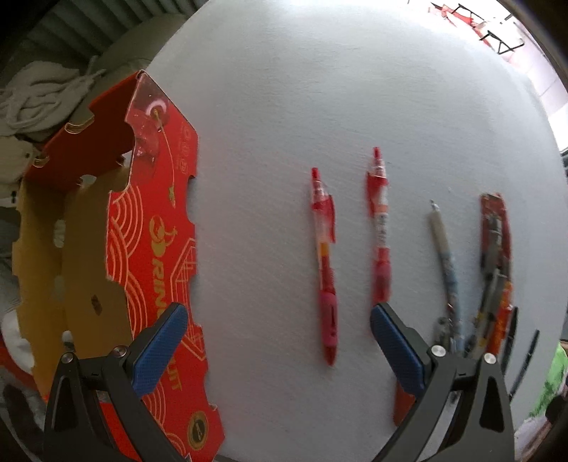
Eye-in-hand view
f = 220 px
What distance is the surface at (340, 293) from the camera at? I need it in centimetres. 13 centimetres or so.
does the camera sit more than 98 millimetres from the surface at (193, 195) yep
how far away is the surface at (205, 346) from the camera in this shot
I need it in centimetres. About 14 centimetres.
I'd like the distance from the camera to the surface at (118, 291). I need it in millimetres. It's about 160 millimetres away.
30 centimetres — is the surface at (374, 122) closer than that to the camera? yep
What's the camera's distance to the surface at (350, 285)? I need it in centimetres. Roughly 13 centimetres.
